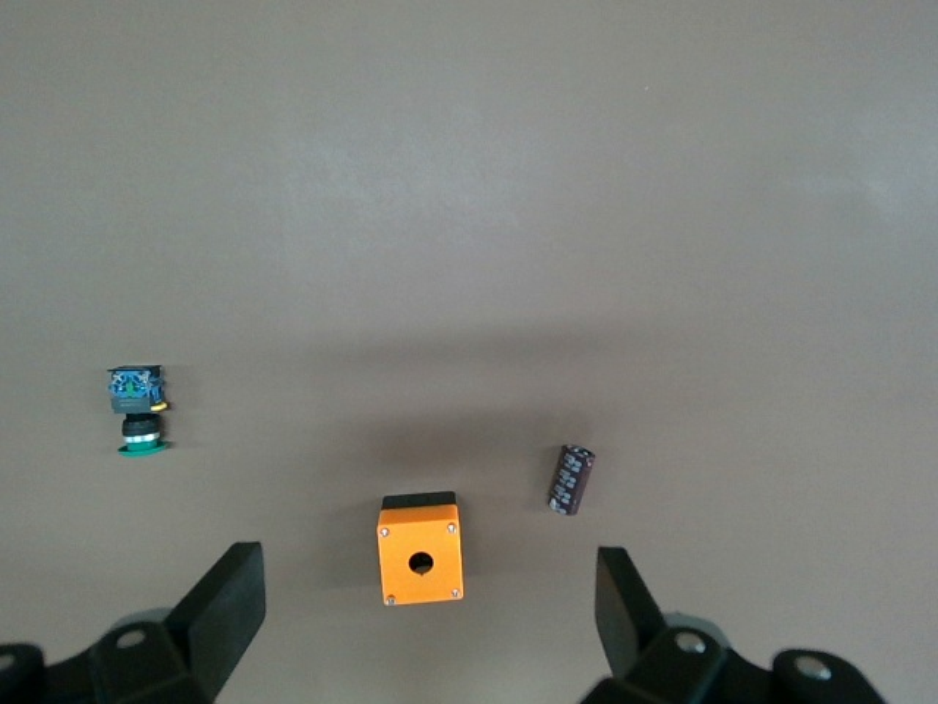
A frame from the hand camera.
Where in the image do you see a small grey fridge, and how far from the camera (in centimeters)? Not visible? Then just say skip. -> skip
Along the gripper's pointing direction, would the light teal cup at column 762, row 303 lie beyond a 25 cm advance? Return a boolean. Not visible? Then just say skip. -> skip
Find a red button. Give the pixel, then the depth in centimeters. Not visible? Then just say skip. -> skip
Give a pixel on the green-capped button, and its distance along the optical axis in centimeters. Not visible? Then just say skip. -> column 138, row 411, 49 cm
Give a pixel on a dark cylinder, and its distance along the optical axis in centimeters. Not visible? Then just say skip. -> column 575, row 477, 54 cm
